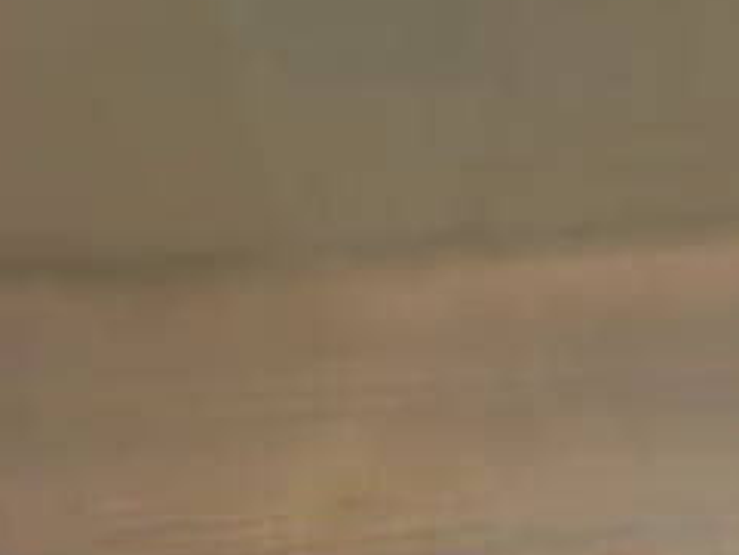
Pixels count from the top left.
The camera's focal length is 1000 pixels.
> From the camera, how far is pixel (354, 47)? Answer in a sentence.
The camera is separated from pixel (354, 47) by 66.0 cm.
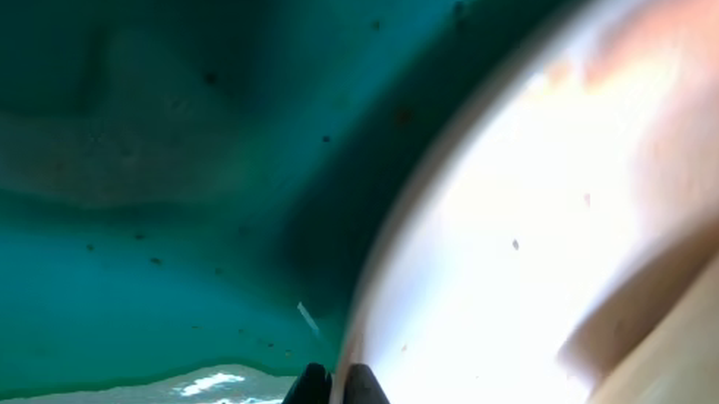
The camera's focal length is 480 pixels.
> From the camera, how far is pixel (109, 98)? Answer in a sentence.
The camera is separated from pixel (109, 98) by 6.9 cm.
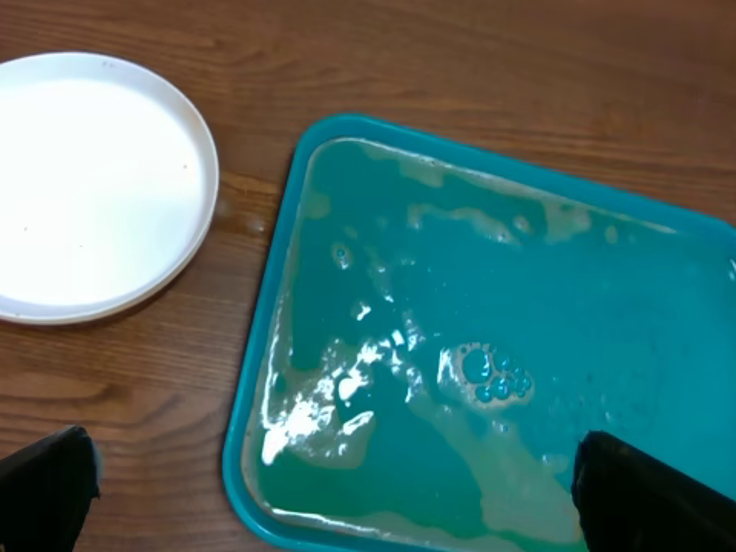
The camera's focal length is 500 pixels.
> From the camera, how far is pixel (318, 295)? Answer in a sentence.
The camera is separated from pixel (318, 295) by 34.1 cm.
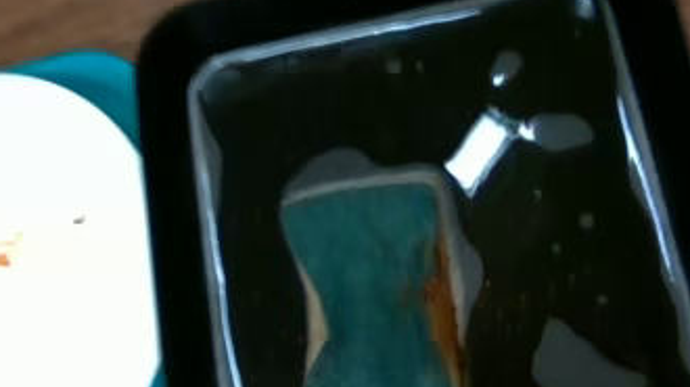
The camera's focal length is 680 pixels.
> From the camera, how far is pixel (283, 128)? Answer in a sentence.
The camera is separated from pixel (283, 128) by 27.6 cm.
